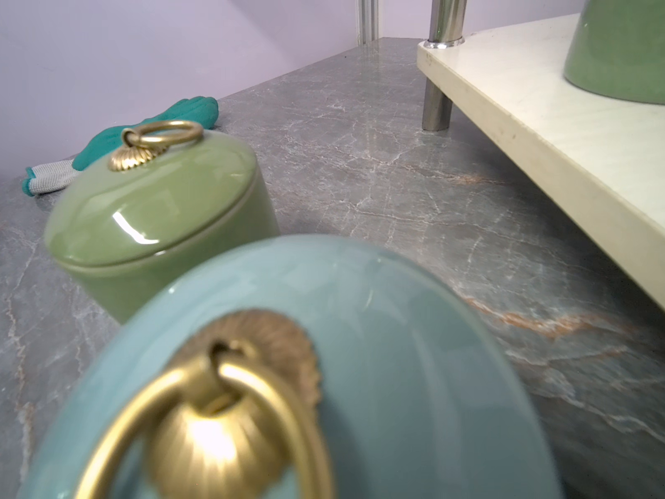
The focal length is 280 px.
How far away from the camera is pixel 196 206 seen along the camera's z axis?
8.3cm

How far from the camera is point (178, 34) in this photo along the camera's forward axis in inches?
16.08

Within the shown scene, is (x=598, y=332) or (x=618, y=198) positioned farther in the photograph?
(x=598, y=332)

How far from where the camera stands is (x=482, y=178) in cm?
20.9

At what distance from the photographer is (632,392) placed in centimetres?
10.8

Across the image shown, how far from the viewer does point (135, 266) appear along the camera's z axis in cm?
7.7

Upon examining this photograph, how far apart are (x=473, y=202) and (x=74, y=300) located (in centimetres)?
26.9

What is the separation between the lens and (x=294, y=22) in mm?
511

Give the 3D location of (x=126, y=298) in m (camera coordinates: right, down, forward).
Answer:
(-0.065, 0.014, 0.084)

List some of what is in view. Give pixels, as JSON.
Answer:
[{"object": "teal glove", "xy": [172, 113]}]

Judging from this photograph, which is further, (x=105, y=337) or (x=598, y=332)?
(x=105, y=337)

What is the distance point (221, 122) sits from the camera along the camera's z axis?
1.210 feet

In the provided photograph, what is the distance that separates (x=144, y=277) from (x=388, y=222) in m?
0.145

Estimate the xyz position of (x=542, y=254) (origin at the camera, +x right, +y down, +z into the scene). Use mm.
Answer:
(111, 2, 155)

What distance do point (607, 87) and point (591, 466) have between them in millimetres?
142

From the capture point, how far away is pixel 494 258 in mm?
157

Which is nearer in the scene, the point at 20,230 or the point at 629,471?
the point at 629,471

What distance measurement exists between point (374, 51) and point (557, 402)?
57.2 centimetres
